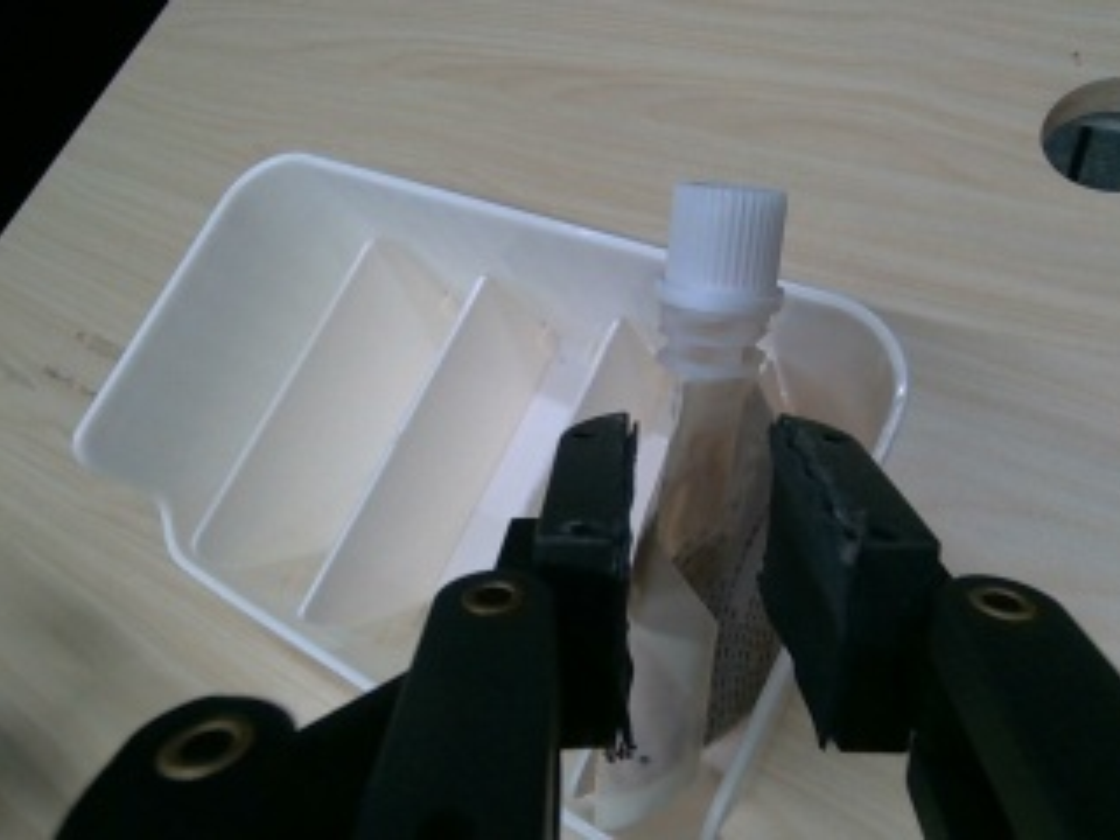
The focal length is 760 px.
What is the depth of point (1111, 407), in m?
0.24
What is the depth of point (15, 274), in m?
0.44
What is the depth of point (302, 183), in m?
0.26
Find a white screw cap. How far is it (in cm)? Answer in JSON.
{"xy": [726, 225], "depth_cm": 8.8}
